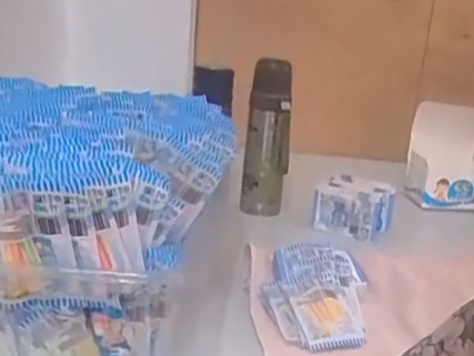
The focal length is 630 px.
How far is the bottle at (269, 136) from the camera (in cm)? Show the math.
Edge pixels: (276, 58), (261, 215)
Actual span ≈ 25.9 cm
Span in the image = √((276 − 261)² + (215 − 58)²) = 158 px
Depth = focal length × actual span / span in the image = 630 × 25.9 / 158 = 103.3 cm
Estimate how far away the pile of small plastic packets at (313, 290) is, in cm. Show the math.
Edge pixels: (313, 244), (313, 352)
Actual span ≈ 12.4 cm
Span in the image = 352 − 244 = 108 px
Depth = focal length × actual span / span in the image = 630 × 12.4 / 108 = 72.3 cm
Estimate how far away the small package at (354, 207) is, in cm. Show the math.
Edge pixels: (313, 200), (392, 217)
Actual span ≈ 13.1 cm
Span in the image = √((392 − 313)² + (217 − 200)²) = 81 px
Depth = focal length × actual span / span in the image = 630 × 13.1 / 81 = 101.9 cm
